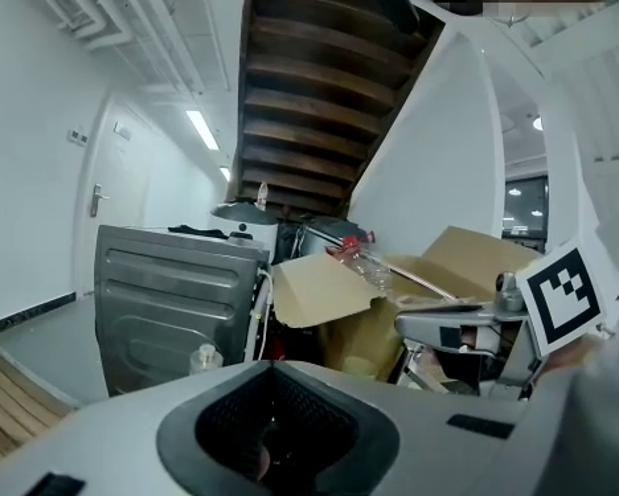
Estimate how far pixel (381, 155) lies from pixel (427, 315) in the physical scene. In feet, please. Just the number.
7.1
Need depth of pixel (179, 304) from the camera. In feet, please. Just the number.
1.5
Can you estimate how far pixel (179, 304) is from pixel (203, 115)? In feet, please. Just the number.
8.7
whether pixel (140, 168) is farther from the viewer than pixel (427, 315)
Yes
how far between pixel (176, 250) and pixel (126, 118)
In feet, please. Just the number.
7.7
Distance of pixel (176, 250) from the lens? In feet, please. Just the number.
1.5
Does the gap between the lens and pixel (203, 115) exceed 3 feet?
Yes
